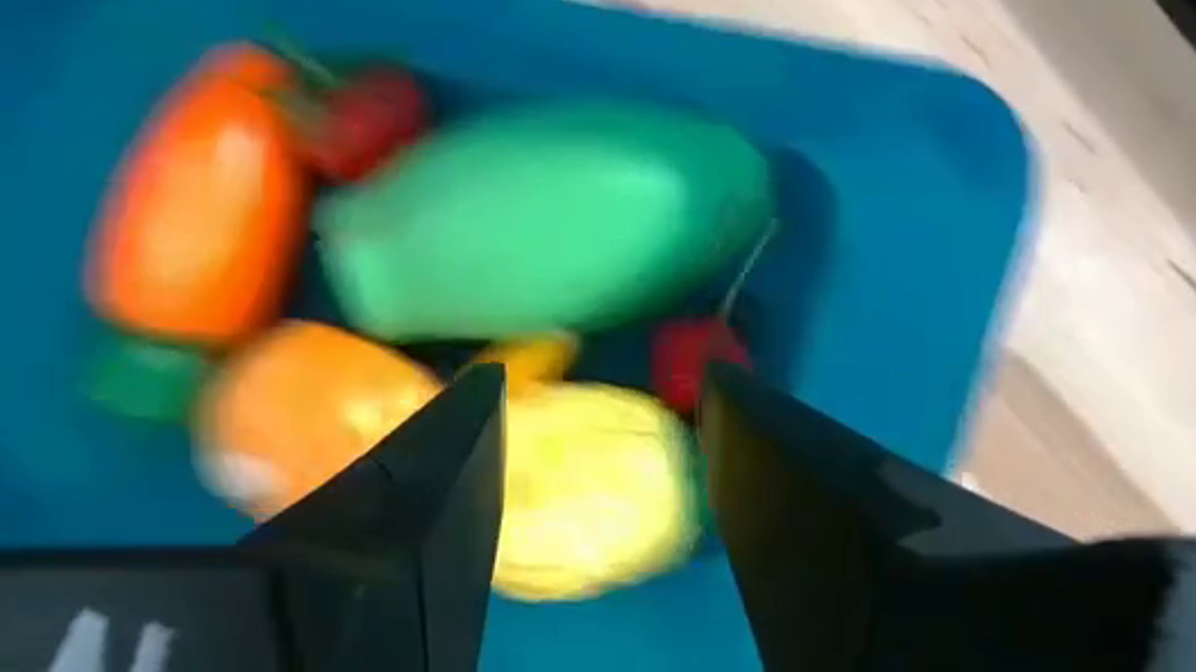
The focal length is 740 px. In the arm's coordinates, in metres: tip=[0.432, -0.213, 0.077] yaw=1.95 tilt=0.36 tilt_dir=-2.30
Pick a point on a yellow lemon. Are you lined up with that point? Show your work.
Yellow lemon: pixel (582, 496)
Spot straight below the gripper: (633, 336)
Error right in the picture ≈ -0.009 m
Error up in the picture ≈ -0.028 m
Picture right, in the arm's axes = (cos(yaw), sin(yaw)) = (cos(1.95), sin(1.95)) = (-0.370, 0.929)
Picture up, in the arm's axes = (-sin(yaw), cos(yaw)) = (-0.929, -0.370)
Move = error right · picture right + error up · picture up = -0.009 · (-0.370, 0.929) + (-0.028) · (-0.929, -0.370) = (0.029, 0.002) m
New position = tip + move = (0.432, -0.213) + (0.029, 0.002) = (0.461, -0.211) m
Distance to move = √(0.029² + 0.002²) = 0.029 m
Lined up (within 0.02 m)? 0.029 ≥ 0.02, so no
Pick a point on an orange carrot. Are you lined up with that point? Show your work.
Orange carrot: pixel (203, 207)
Spot straight below the gripper: (633, 336)
Error right in the picture ≈ -0.095 m
Error up in the picture ≈ 0.029 m
Picture right, in the arm's axes = (cos(yaw), sin(yaw)) = (cos(1.95), sin(1.95)) = (-0.370, 0.929)
Picture up, in the arm's axes = (-sin(yaw), cos(yaw)) = (-0.929, -0.370)
Move = error right · picture right + error up · picture up = -0.095 · (-0.370, 0.929) + 0.029 · (-0.929, -0.370) = (0.008, -0.099) m
New position = tip + move = (0.432, -0.213) + (0.008, -0.099) = (0.440, -0.312) m
Distance to move = √(0.008² + (-0.099)²) = 0.099 m
Lined up (within 0.02 m)? 0.099 ≥ 0.02, so no
